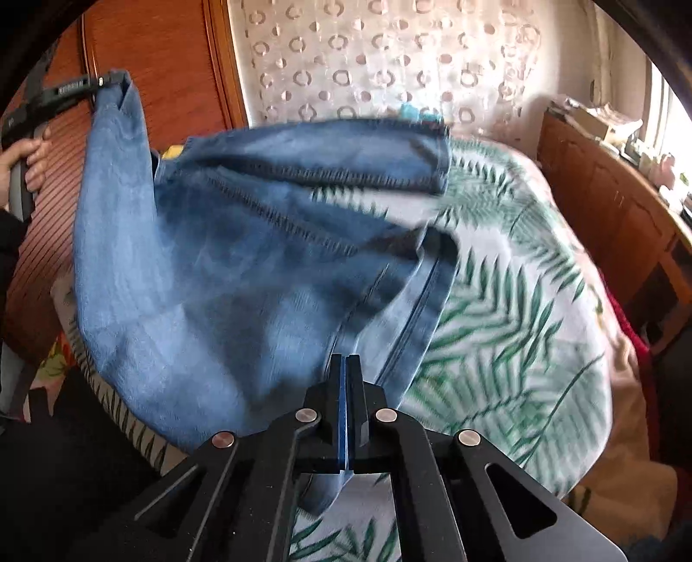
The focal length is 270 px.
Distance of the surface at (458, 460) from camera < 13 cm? yes
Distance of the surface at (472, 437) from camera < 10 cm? yes
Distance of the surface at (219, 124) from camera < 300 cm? yes
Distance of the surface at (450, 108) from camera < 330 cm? yes
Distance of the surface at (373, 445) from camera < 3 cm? no
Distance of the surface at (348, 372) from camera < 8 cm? no
